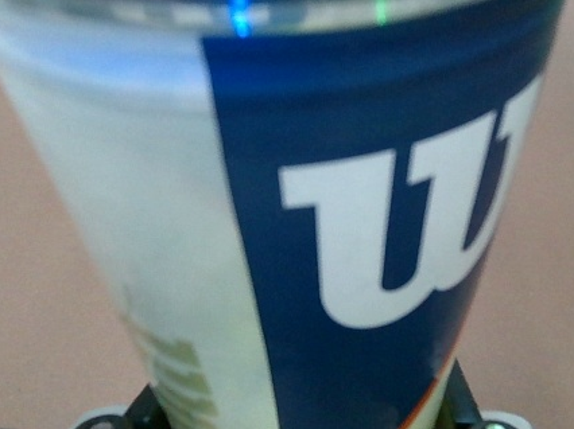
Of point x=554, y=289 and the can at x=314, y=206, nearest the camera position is the can at x=314, y=206.
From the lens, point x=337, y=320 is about 68 millimetres away.
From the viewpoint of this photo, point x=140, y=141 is 51 millimetres away.
